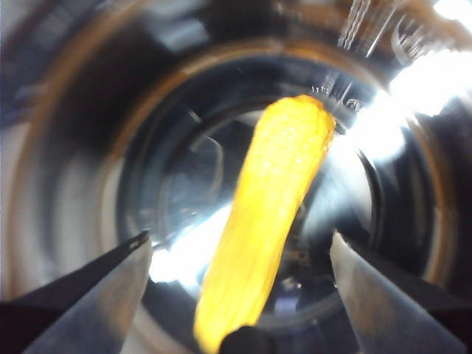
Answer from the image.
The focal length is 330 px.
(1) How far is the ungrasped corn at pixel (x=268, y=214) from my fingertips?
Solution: 2.3 centimetres.
